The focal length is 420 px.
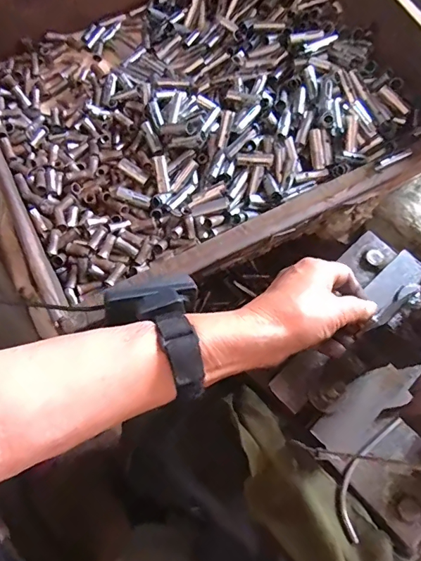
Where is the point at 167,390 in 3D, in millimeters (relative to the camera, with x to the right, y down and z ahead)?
(-30, 74, 285)

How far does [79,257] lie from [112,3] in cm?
36.9

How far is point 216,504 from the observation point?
0.39 meters

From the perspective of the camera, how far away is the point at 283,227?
396 millimetres

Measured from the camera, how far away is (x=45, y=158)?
1.470 feet

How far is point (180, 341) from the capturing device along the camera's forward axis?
0.28m

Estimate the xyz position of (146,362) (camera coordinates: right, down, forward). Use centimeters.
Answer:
(-4.2, 5.3, 27.0)

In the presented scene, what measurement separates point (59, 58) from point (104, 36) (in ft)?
0.21

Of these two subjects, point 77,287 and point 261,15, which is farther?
point 261,15

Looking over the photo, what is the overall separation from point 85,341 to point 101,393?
36 mm

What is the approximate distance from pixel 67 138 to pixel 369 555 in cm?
50.2

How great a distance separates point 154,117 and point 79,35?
0.640 ft

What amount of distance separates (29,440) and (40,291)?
145mm

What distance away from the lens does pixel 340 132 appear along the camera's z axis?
441 mm

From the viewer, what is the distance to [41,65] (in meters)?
0.51

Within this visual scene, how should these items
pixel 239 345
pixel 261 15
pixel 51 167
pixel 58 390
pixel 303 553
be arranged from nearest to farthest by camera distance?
pixel 58 390, pixel 239 345, pixel 303 553, pixel 51 167, pixel 261 15

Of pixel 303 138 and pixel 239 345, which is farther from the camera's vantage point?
pixel 303 138

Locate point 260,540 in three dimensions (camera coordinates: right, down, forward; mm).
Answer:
(42, 223, 370)

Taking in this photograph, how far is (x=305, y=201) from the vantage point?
1.375 ft

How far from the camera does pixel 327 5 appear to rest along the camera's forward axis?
49.3 centimetres

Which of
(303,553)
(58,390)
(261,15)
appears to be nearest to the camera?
(58,390)

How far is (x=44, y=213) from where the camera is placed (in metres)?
0.42

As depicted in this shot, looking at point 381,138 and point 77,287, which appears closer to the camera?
point 77,287
